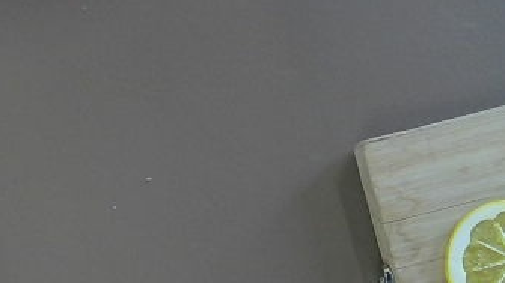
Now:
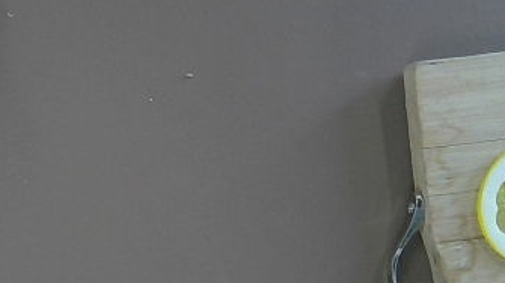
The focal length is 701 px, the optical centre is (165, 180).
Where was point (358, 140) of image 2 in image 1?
[320, 222]
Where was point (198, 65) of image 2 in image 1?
[156, 168]
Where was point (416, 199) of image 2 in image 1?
[386, 273]
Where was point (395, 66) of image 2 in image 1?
[346, 147]
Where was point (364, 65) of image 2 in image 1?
[315, 149]
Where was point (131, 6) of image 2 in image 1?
[85, 121]
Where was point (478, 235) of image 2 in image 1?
out of view
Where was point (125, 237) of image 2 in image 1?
out of view
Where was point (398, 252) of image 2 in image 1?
out of view
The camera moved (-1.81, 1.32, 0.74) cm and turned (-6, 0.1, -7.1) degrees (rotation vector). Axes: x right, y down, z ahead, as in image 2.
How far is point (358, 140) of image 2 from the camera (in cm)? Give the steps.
In image 1: (320, 222)
Lens distortion: small
Corrected for the turn = (320, 222) rotated by (6, -0.1, 7.1) degrees = (317, 167)
Disparity in x = 317 − 358 = -41 px
Pixels from centre = 317 − 165 = 152 px
Depth = (focal length × move right − pixels from centre × move ahead) ÷ disparity = (701 × (-1.81) − 152 × 0.74) ÷ (-41) = (-1268.81 − 112.48) ÷ (-41) = -1381.29 ÷ (-41) = 33.7 cm
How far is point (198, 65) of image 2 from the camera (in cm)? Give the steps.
In image 1: (156, 168)
Lens distortion: small
Corrected for the turn = (156, 168) rotated by (6, -0.1, 7.1) degrees = (161, 93)
Disparity in x = 161 − 198 = -37 px
Pixels from centre = 161 − 165 = -4 px
Depth = (focal length × move right − pixels from centre × move ahead) ÷ disparity = (701 × (-1.81) − (-4) × 0.74) ÷ (-37) = (-1268.81 − (-2.96)) ÷ (-37) = -1265.85 ÷ (-37) = 34.2 cm
